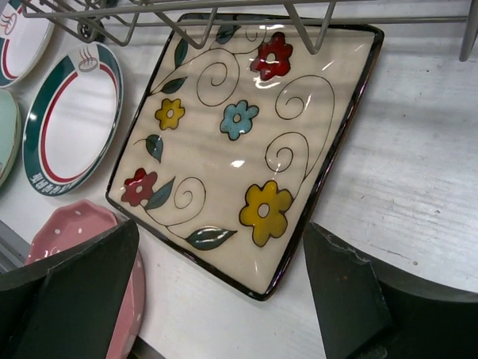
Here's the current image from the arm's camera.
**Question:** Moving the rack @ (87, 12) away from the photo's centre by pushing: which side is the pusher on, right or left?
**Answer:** right

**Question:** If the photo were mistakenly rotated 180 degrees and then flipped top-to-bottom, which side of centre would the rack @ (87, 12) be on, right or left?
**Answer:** right

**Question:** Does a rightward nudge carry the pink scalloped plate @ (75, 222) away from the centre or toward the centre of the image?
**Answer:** toward the centre

